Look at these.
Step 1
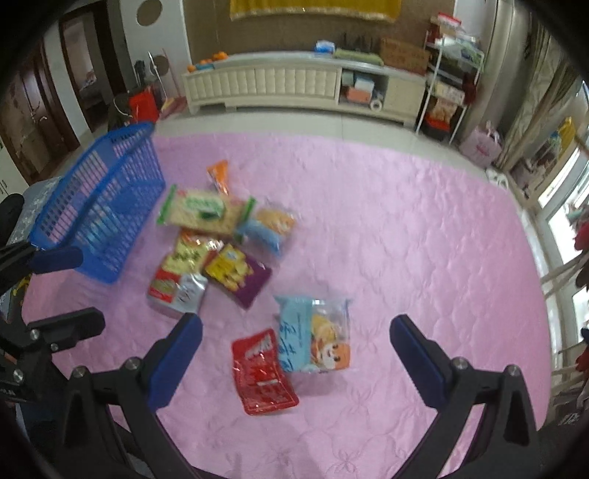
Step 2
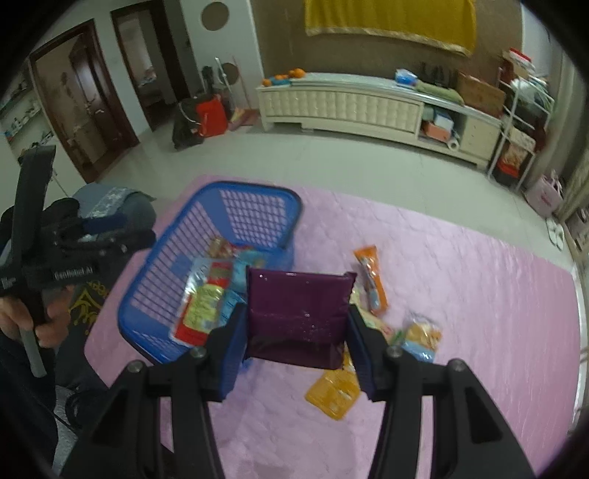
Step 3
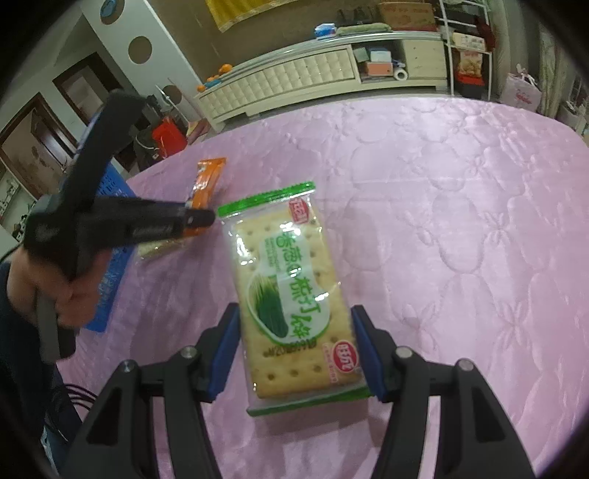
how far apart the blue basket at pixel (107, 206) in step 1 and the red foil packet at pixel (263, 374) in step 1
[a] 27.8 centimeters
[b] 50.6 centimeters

[a]

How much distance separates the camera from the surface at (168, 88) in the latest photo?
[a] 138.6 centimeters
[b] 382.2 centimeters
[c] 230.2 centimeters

[a]

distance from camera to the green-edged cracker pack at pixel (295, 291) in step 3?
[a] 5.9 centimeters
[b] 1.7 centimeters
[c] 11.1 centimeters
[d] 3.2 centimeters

[c]

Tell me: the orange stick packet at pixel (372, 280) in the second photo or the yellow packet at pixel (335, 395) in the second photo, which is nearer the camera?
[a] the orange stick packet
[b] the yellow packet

[b]

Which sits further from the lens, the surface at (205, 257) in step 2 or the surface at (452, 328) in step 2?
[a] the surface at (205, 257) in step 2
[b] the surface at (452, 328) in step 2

[a]

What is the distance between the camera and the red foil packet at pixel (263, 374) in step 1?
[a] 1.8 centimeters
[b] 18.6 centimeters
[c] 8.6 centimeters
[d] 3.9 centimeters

[b]

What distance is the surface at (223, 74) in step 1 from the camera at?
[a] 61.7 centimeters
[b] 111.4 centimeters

[b]

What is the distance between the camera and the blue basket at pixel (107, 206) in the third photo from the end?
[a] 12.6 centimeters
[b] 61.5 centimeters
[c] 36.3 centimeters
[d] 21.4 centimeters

[d]

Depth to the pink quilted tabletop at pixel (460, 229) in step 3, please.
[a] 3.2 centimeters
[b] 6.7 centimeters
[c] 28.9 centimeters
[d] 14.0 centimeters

[d]

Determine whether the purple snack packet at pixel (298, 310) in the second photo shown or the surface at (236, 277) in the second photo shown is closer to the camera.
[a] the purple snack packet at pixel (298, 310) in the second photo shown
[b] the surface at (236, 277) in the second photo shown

[a]

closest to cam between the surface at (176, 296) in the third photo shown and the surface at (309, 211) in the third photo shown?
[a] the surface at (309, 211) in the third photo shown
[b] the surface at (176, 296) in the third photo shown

[a]

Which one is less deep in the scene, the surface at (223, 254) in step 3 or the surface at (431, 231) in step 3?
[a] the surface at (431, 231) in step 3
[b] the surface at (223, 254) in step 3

[a]

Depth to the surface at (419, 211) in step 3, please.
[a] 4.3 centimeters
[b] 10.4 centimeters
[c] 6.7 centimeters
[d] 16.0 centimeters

[d]

